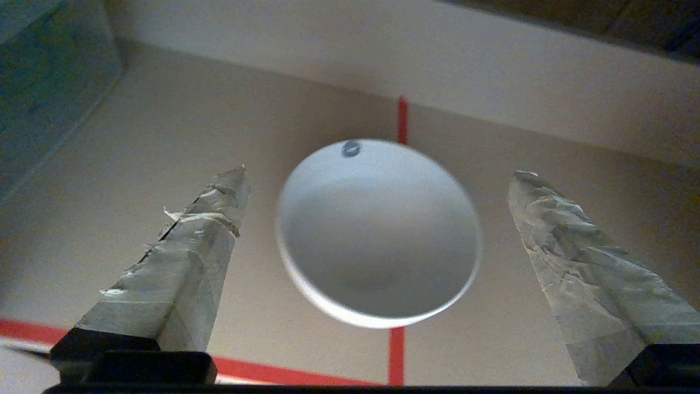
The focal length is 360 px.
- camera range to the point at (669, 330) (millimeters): 70
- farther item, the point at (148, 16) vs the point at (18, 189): point at (148, 16)
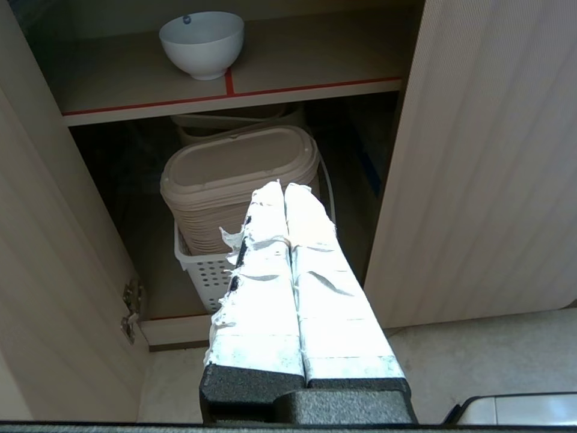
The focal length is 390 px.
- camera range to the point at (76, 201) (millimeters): 492
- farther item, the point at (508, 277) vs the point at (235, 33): point at (508, 277)
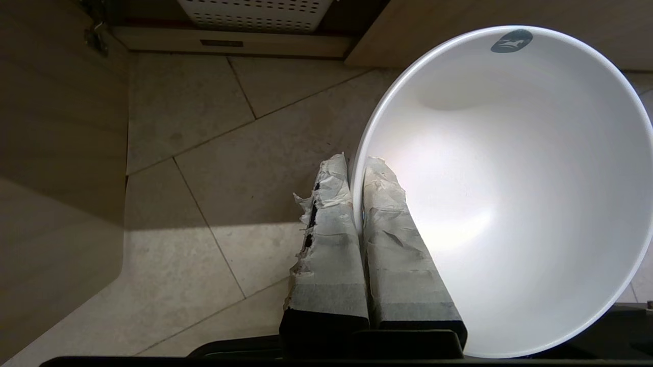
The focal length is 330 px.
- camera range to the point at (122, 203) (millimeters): 600
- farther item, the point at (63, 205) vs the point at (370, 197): point at (63, 205)
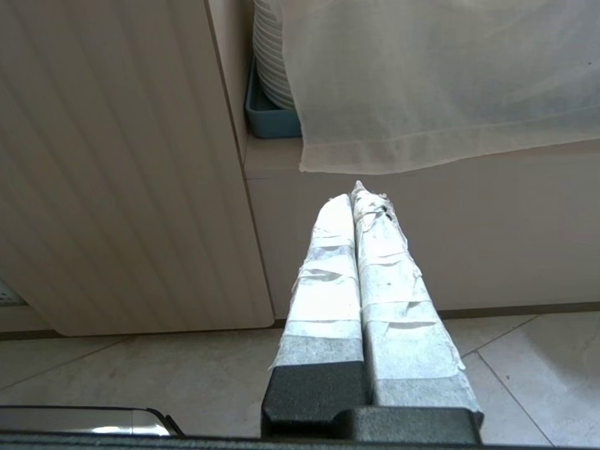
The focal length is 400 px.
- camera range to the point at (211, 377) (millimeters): 745
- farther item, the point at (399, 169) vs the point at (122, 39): point at (399, 169)
